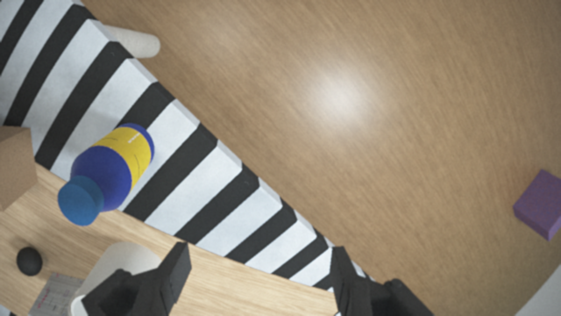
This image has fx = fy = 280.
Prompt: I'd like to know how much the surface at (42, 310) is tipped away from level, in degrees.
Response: 90

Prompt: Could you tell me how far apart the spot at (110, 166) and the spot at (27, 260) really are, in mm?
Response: 244

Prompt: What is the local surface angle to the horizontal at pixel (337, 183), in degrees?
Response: 0

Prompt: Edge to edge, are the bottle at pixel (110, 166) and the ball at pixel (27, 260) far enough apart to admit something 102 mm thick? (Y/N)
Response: Y

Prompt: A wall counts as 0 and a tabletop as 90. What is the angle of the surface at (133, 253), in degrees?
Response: 5

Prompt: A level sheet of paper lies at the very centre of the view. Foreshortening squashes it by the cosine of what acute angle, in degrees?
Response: 22

